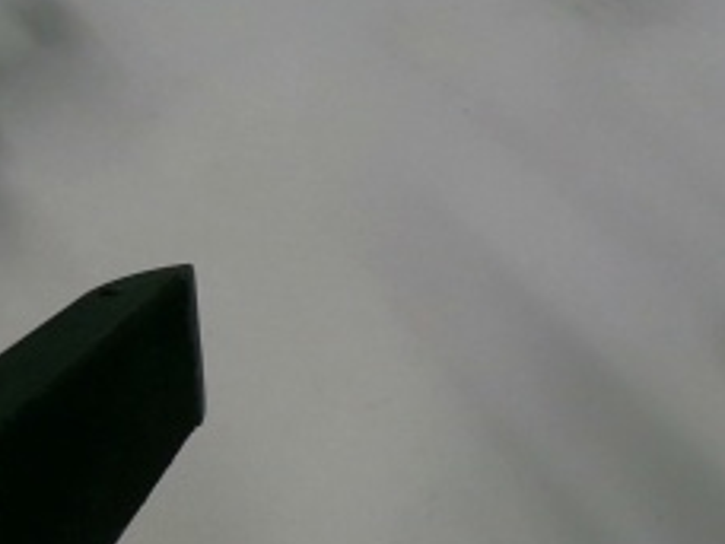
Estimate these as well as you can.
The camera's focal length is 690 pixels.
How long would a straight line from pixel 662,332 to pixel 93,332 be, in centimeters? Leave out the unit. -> 17.2
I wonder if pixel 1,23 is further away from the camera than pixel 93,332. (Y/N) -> Y.
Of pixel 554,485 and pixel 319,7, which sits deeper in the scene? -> pixel 319,7
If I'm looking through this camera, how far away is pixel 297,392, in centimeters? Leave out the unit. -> 23.6
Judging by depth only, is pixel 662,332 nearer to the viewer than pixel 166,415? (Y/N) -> N.
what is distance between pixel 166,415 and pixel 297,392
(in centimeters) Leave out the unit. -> 15.0
